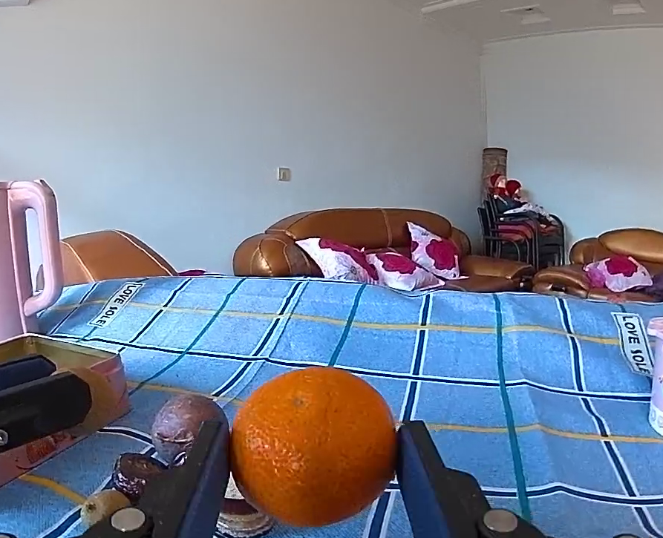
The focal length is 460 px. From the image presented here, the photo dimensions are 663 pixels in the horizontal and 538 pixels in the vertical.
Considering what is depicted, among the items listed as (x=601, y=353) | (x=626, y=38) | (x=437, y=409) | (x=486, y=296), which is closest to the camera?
(x=437, y=409)

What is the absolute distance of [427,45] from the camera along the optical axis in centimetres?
379.5

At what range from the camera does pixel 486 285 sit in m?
3.026

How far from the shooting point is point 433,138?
390.2 cm

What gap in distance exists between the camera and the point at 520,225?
371.3 cm

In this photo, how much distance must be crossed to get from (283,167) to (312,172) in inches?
9.14

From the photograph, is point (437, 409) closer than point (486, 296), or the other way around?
point (437, 409)

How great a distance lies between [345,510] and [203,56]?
2.908m

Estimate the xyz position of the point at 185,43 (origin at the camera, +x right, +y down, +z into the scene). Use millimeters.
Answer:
(-863, -1402, 2449)

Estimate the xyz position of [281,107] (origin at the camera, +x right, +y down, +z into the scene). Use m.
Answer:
(-0.323, -1.095, 2.930)

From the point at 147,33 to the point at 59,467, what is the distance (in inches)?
107.10

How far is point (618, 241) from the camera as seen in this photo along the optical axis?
10.508ft

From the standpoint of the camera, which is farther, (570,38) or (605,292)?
(570,38)

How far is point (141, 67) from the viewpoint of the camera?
2.300 meters

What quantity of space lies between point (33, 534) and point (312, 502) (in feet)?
0.589

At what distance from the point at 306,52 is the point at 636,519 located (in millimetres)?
3305

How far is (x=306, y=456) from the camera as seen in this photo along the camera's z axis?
0.102 metres

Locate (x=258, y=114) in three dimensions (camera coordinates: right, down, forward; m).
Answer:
(-0.460, -1.010, 2.824)

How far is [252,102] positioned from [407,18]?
1.860 metres

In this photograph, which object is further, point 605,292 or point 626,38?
point 626,38

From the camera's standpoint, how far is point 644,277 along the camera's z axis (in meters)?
2.718

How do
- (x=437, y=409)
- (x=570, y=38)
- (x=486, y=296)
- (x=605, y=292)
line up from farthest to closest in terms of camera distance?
(x=570, y=38), (x=605, y=292), (x=486, y=296), (x=437, y=409)

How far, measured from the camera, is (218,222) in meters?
2.715
